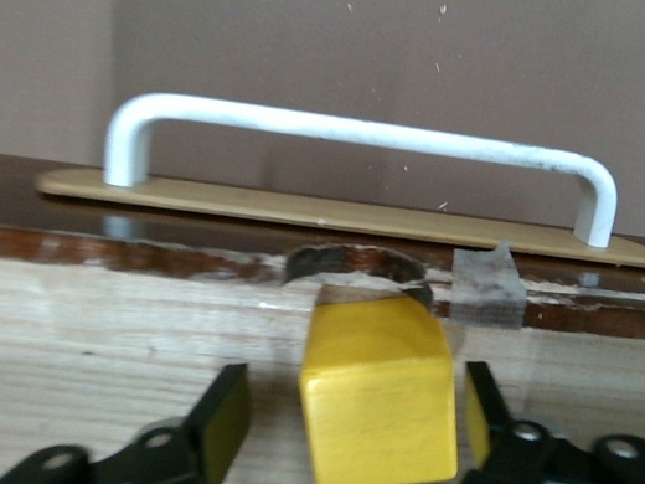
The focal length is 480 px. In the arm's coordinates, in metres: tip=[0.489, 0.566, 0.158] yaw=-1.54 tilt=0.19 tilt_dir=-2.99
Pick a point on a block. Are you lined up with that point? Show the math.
Block: at (376, 394)
Where the gripper would land: (357, 380)
Error right in the picture ≈ 0.007 m
Error up in the picture ≈ 0.006 m (measured in the arm's xy plane; from this camera angle, the point appears below the landing spot)
Picture right, in the arm's axes = (cos(yaw), sin(yaw)) = (cos(-1.54), sin(-1.54)) = (0.031, -1.000)
Picture up, in the arm's axes = (-sin(yaw), cos(yaw)) = (1.000, 0.031)
Move = error right × picture right + error up × picture up = 0.007 × (0.031, -1.000) + 0.006 × (1.000, 0.031) = (0.006, -0.007) m
Target = tip + move = (0.489, 0.566) + (0.006, -0.007) = (0.495, 0.559) m
Distance to move = √(0.006² + (-0.007)²) = 0.009 m
Lined up (within 0.02 m)? 0.009 < 0.02, so yes
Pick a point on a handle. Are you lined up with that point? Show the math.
Handle: at (361, 135)
Where the gripper would land: (357, 380)
Error right in the picture ≈ 0.005 m
Error up in the picture ≈ 0.082 m
Picture right, in the arm's axes = (cos(yaw), sin(yaw)) = (cos(-1.54), sin(-1.54)) = (0.031, -1.000)
Picture up, in the arm's axes = (-sin(yaw), cos(yaw)) = (1.000, 0.031)
Move = error right × picture right + error up × picture up = 0.005 × (0.031, -1.000) + 0.082 × (1.000, 0.031) = (0.082, -0.002) m
Target = tip + move = (0.489, 0.566) + (0.082, -0.002) = (0.571, 0.564) m
Distance to move = √(0.082² + (-0.002)²) = 0.082 m
Lined up (within 0.02 m)? 0.082 ≥ 0.02, so no
